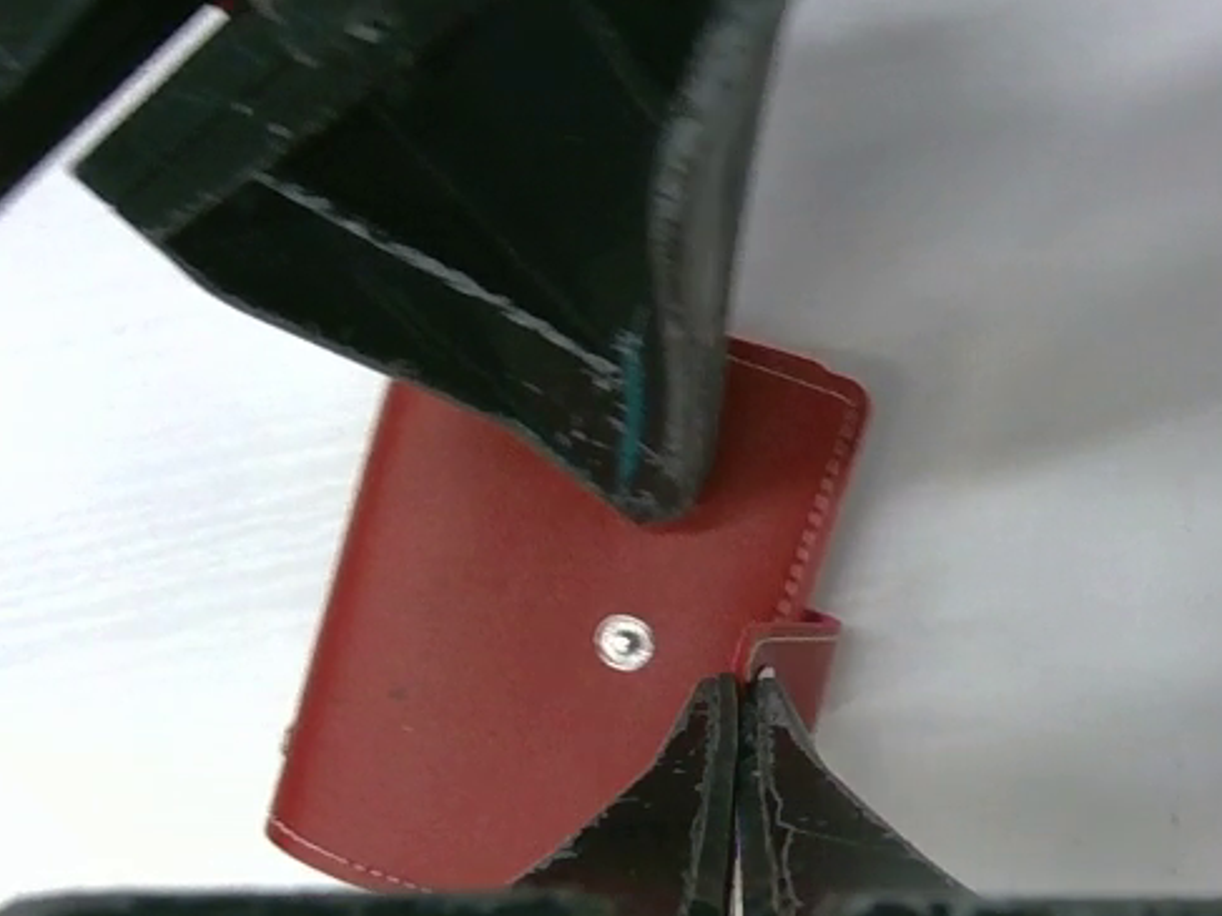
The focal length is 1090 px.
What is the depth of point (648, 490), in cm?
15.8
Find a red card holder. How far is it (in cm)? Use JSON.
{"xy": [530, 623], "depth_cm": 17.7}
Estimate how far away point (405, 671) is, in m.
0.178
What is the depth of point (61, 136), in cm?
9.5
